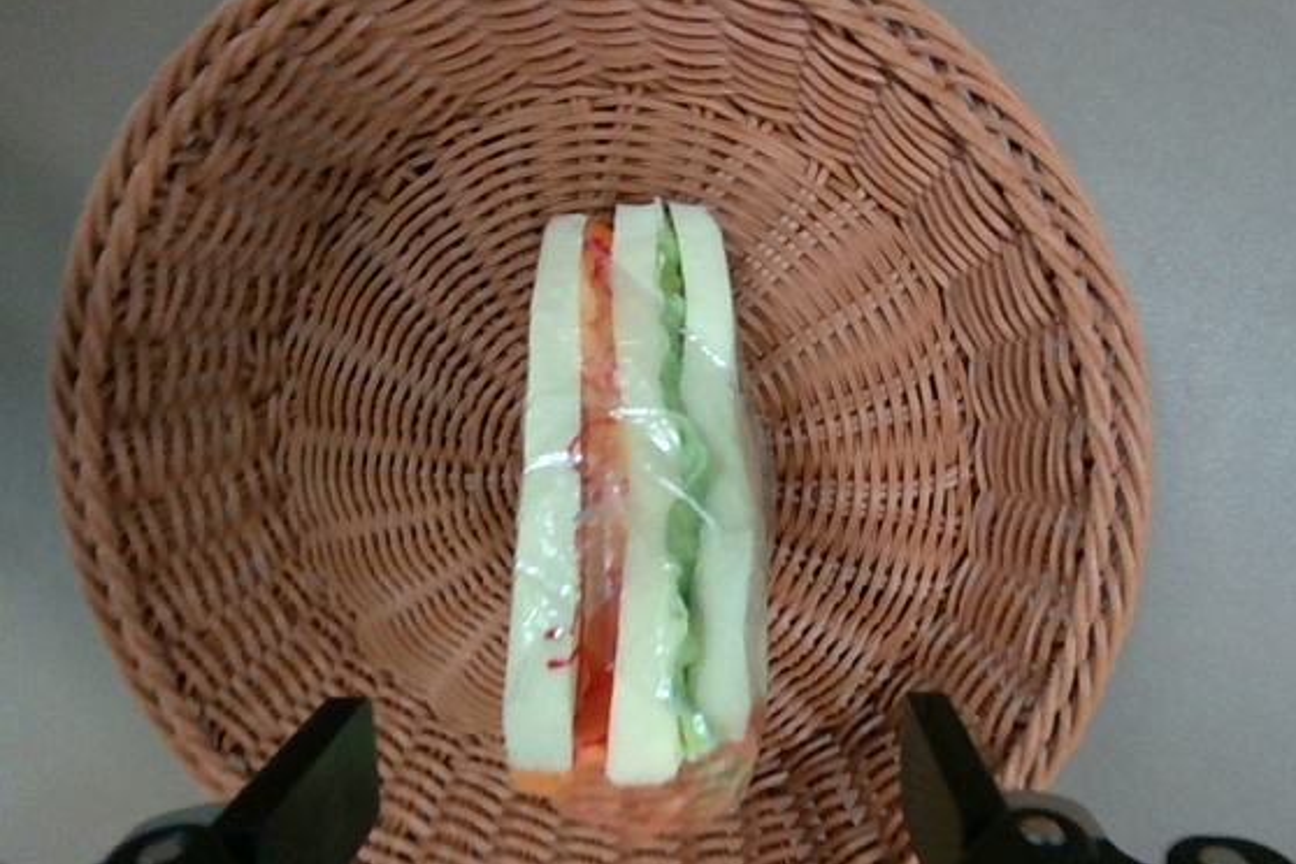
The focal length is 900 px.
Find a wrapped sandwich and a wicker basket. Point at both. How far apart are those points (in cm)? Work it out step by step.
Wrapped sandwich: at (632, 505), depth ≈ 18.8 cm
Wicker basket: at (976, 307), depth ≈ 24.2 cm
Offset in the image plane ≈ 9.7 cm
Depth offset = 24.2 − 18.8 = 5.4 cm
Total distance = √(offset in the image plane² + depth offset²) = √(9.7² + 5.4²) = 11.1 cm
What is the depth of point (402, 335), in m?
0.273
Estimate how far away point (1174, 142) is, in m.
0.246
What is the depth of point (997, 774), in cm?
23.2
